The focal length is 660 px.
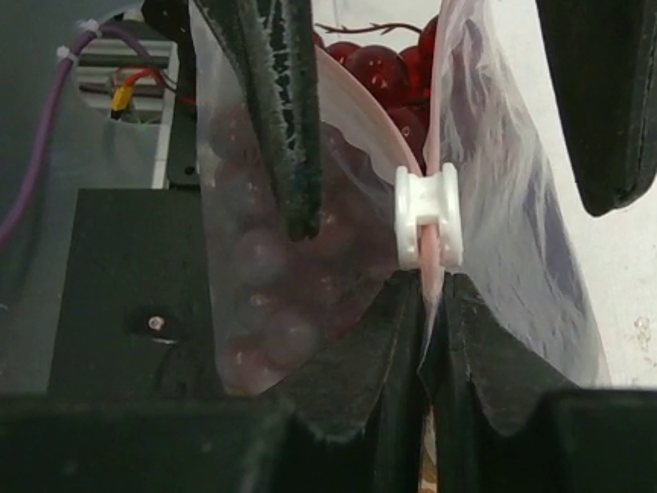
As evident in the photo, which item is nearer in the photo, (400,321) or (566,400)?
(566,400)

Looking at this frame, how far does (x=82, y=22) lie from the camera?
1.603 feet

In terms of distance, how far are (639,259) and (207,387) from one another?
0.288 metres

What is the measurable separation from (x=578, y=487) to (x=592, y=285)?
418 mm

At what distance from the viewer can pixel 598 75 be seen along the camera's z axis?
0.098 meters

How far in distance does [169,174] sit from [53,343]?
0.120 meters

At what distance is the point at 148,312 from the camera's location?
0.419 meters

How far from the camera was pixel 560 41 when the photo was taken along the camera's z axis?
0.108 m

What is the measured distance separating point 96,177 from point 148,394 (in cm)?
14.5

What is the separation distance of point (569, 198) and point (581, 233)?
0.088 feet

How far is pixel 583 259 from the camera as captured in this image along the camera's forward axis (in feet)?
1.394

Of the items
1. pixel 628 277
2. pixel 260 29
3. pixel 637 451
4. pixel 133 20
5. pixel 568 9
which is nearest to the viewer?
pixel 637 451

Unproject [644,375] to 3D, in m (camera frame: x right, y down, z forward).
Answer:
(0.201, 0.083, 0.399)

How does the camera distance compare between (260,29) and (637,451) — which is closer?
(637,451)

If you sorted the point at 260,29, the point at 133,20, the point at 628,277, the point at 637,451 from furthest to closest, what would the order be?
the point at 133,20
the point at 628,277
the point at 260,29
the point at 637,451

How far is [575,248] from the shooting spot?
1.400ft

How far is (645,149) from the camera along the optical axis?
0.094m

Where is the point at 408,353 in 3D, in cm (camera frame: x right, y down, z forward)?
(1.2, 1.6, 10.2)

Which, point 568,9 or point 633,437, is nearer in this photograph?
point 633,437

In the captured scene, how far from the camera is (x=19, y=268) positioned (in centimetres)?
43.6

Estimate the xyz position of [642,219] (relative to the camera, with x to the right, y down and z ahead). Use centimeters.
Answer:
(21.9, -1.8, 43.2)

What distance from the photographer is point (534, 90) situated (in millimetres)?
467
